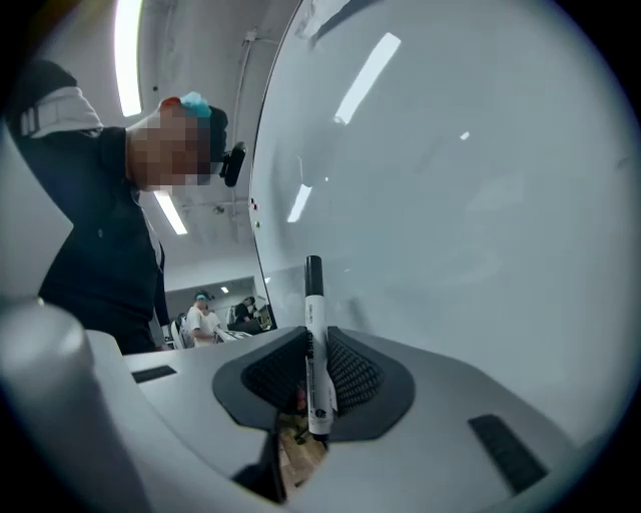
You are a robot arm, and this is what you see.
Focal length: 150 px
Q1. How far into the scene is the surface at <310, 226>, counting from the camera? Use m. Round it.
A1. 0.24 m

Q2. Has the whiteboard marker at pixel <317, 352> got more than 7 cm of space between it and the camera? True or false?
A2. true

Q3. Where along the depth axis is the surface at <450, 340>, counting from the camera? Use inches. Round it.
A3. 3 in

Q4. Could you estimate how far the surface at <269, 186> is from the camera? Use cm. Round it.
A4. 41 cm

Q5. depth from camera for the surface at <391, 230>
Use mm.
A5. 121 mm

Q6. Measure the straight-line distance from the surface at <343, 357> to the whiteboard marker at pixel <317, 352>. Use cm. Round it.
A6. 3 cm

